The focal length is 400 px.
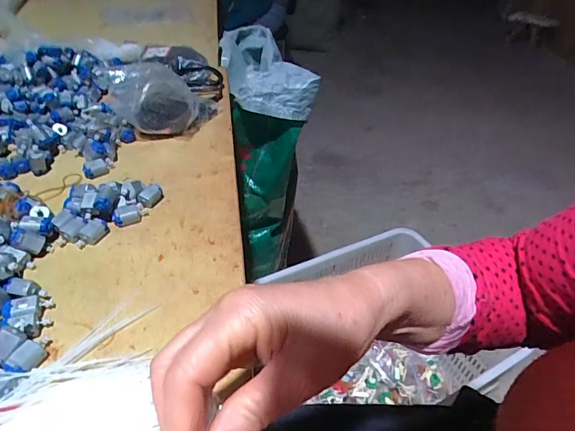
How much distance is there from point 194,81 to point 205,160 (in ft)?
0.756

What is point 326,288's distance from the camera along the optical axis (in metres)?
0.216

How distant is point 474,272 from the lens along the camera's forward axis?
1.000ft

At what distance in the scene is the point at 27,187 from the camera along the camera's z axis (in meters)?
0.507

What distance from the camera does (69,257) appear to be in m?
0.411

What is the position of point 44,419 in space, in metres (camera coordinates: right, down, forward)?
(-0.168, 0.141, 0.279)

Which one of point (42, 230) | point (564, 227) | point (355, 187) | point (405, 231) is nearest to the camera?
point (564, 227)

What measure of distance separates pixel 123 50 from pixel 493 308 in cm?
74.2

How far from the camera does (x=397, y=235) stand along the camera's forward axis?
1.066m

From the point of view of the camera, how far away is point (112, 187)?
1.443ft

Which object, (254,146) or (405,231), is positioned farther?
(405,231)

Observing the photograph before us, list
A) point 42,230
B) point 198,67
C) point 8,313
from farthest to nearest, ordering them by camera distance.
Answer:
point 198,67
point 42,230
point 8,313

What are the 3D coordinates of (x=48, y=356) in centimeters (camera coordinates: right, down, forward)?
(-19.2, 11.4, 32.4)

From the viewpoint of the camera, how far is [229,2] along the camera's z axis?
8.063ft

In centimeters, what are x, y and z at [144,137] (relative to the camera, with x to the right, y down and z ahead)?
(-20.7, -11.3, 58.2)

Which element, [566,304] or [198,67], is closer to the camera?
[566,304]

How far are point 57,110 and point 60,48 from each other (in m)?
0.185

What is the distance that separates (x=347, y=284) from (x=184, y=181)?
334mm

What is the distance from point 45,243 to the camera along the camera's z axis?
0.410m

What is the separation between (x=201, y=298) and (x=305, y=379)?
0.195 meters

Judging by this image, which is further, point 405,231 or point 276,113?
point 405,231

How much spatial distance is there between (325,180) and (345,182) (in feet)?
0.288

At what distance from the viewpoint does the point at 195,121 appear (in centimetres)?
59.1
